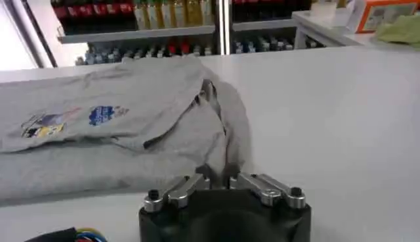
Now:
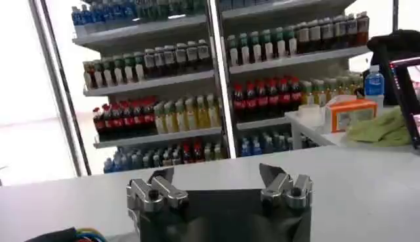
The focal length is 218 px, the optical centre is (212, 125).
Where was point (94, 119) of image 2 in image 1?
[52, 3]
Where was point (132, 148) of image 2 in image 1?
[107, 47]
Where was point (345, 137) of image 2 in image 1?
[374, 37]
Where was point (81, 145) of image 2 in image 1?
[40, 35]
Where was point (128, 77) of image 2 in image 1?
out of view
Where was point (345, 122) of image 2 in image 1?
[376, 20]
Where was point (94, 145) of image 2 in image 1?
[59, 38]
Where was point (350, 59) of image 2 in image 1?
out of view
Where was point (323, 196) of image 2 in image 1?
[368, 95]
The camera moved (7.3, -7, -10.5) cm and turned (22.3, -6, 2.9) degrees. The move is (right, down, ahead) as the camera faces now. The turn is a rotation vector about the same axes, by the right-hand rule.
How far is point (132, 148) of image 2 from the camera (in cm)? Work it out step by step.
Match in image 1: (107, 47)
Lens distortion: small
With the camera's turn undone = (107, 47) rotated by (-22.3, 6, -2.9) degrees = (137, 141)
Parallax in y = 141 - 148 = -7 px, too small to triangulate
Depth by eye ≈ 169.3 cm
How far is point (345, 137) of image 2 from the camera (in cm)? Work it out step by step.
Match in image 1: (374, 37)
Lens distortion: small
With the camera's turn undone = (374, 37) rotated by (-22.3, 6, -2.9) degrees = (394, 114)
Parallax in x = 394 - 345 = 49 px
Pixels from centre = 394 - 212 = 182 px
Depth = (focal length * move right - pixels from centre * move ahead) / parallax = (218 * 7.3 - 182 * (-10.5)) / 49 = (1591.4 - (-1911)) / 49 = 3502.4 / 49 = 71.5 cm
